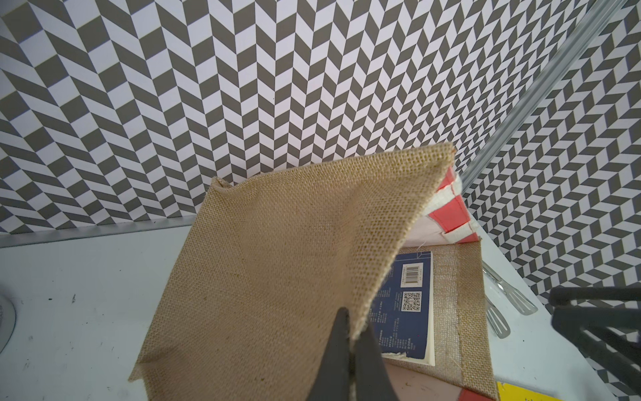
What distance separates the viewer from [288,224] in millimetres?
172

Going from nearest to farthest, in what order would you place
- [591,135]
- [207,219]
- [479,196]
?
[207,219]
[591,135]
[479,196]

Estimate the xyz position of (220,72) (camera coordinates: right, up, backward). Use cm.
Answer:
(-14.9, 17.0, -31.3)

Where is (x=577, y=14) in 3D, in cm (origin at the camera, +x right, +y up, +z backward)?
(48.6, 34.3, -43.4)

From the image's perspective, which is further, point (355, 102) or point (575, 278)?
point (575, 278)

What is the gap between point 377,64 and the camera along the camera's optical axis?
375 millimetres

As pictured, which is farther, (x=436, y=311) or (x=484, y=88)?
(x=484, y=88)

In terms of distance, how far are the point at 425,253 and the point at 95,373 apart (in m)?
0.460

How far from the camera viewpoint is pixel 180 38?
0.898 ft

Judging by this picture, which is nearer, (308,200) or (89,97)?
(308,200)

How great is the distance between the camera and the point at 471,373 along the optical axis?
0.238 m

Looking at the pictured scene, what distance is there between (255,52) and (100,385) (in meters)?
0.455

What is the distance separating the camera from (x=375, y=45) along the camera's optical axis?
35.2cm

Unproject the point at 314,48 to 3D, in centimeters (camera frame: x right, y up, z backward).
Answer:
(-1.8, 21.0, -32.6)

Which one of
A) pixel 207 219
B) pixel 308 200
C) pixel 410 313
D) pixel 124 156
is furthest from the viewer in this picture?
pixel 124 156

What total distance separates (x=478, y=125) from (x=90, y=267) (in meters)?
0.861

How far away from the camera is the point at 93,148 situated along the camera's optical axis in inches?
12.95

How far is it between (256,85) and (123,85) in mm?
166

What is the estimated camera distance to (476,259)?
282 millimetres

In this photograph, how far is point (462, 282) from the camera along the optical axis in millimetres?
277

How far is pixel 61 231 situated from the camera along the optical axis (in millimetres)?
389

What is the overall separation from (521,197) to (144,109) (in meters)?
0.858

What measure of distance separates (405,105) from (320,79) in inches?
7.58
